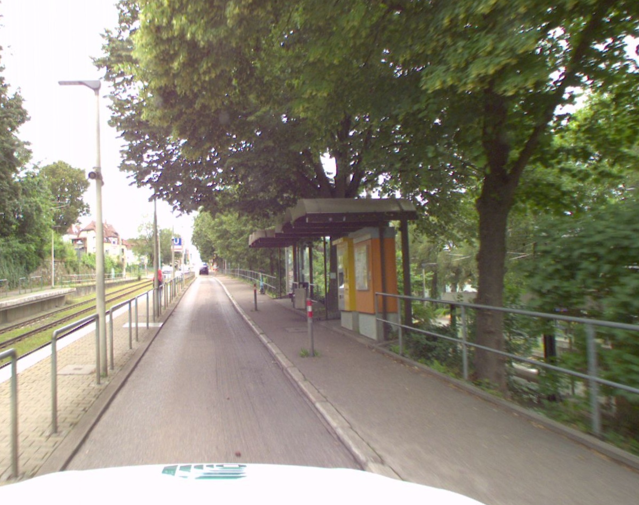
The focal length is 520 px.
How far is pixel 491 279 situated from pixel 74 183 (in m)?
60.2

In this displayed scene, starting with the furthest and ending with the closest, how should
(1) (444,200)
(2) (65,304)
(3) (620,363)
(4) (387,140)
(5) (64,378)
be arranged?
(2) (65,304)
(1) (444,200)
(4) (387,140)
(5) (64,378)
(3) (620,363)

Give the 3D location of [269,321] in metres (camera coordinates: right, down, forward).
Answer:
(-1.42, 1.81, 13.79)

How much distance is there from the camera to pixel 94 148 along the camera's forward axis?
691 centimetres

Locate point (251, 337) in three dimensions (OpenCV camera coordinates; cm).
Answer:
(-158, 187, 1148)

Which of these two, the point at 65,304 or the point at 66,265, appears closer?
the point at 65,304

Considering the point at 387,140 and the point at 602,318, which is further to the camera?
the point at 387,140

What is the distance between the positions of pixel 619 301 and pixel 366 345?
5.06 meters

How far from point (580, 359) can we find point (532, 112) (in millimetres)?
3119

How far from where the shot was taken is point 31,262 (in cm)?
3352

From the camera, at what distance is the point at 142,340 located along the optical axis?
10089mm

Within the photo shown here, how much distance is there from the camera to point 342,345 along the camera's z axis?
956cm

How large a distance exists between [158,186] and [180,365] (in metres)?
8.78

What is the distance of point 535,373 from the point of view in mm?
6138

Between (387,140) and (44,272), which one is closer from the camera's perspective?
(387,140)

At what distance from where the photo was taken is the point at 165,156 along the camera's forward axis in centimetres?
1392

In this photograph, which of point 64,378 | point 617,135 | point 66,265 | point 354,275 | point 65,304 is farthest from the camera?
point 66,265

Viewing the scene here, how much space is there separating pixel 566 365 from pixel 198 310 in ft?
46.3

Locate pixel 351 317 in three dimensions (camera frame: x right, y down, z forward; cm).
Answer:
(56, 137, 1149)

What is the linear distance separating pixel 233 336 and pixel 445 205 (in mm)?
6929

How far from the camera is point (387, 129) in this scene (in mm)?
8216

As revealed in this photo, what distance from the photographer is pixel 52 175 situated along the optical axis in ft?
188

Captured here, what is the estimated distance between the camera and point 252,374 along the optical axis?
7.37 meters
